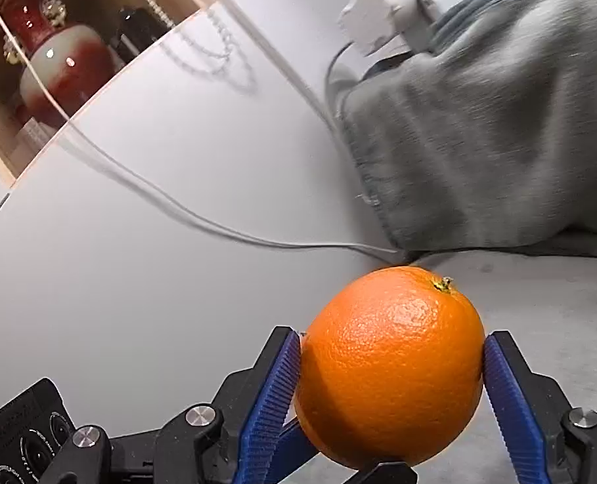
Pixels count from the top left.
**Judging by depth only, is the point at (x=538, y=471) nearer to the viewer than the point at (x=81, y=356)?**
Yep

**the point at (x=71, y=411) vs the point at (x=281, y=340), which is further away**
The point at (x=71, y=411)

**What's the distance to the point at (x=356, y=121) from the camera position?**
0.401 metres

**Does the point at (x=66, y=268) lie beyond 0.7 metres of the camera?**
Nope

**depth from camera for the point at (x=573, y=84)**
0.177 metres

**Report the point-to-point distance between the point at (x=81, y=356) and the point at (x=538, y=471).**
0.429 metres

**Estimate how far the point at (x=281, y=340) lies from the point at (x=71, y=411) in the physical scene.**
0.394 metres

